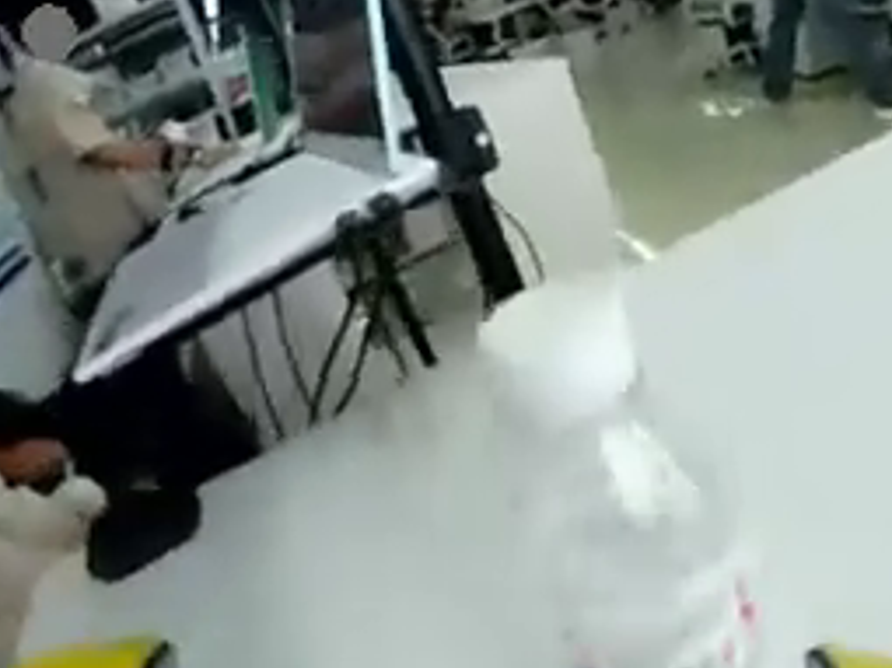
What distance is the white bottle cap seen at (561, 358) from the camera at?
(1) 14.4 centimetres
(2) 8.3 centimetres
1
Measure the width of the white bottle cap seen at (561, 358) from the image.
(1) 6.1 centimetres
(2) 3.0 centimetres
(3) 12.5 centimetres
2
